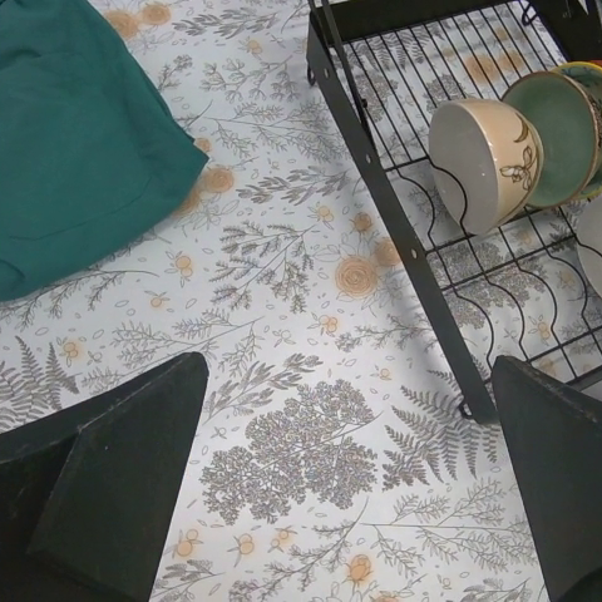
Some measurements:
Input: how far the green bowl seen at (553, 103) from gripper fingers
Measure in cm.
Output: 37.3cm
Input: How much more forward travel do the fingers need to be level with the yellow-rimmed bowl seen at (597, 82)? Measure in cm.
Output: 33.2cm
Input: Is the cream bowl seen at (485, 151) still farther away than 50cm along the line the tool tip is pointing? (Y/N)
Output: N
